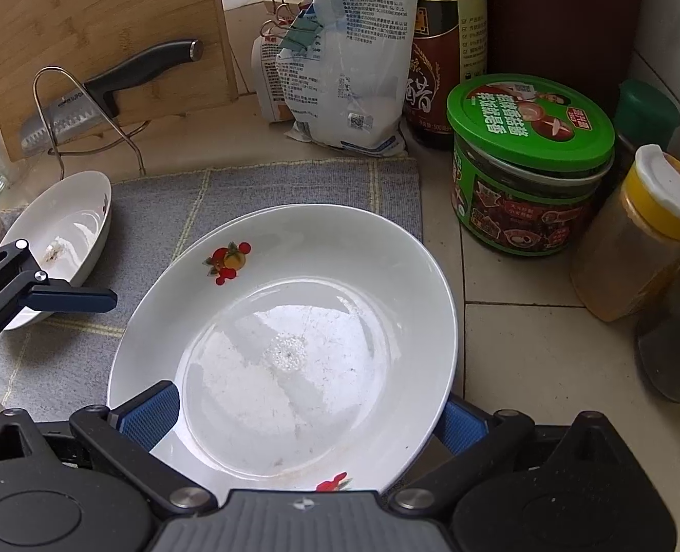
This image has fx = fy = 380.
1. how far away is the point at (157, 422) from the point at (443, 332)
Use millimeters.
105
2. From the camera, how far is the point at (449, 150) (millimeters)?
284
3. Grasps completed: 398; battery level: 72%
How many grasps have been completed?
398 grasps have been completed.
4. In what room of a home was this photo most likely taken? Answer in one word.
Kitchen
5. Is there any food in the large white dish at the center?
No, the large white dish has no food in it.
6. how far the tiled counter near (522, 335) from the point at (239, 479)
Use millimeters.
166
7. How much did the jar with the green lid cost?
Can't tell from the photo.
8. distance camera the tiled counter near (522, 335)
Use millimeters.
199
